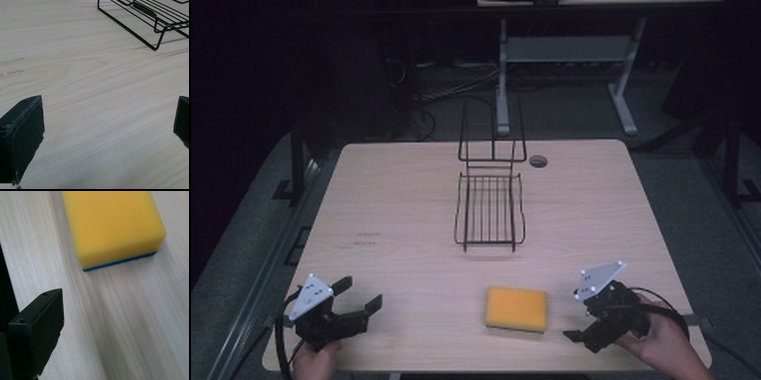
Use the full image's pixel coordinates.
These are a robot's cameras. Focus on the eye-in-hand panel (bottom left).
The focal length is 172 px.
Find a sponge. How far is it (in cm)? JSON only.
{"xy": [113, 224], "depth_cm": 12.9}
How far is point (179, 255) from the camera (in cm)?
16.1
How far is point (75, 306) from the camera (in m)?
0.149
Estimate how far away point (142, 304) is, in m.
0.150
